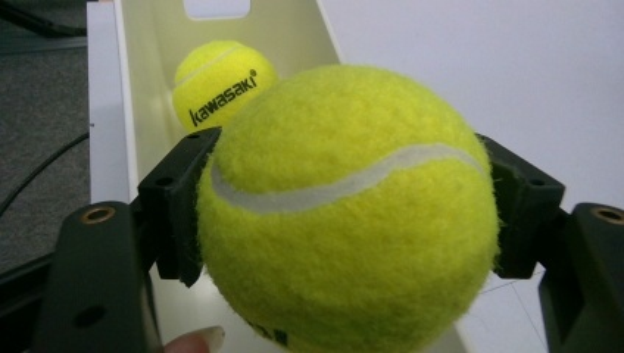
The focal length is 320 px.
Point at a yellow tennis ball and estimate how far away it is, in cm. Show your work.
Location: (221, 81)
Opposite edges: (176, 112), (255, 50)
Size in pixels = sqrt((255 - 176)^2 + (112 - 50)^2) = 100 px
Actual size ≈ 5.9 cm
Depth = focal length * actual size / size in pixels = 320 * 5.9 / 100 = 18.9 cm
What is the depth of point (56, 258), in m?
0.060
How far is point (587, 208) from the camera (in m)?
0.072
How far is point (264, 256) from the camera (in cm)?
6.1
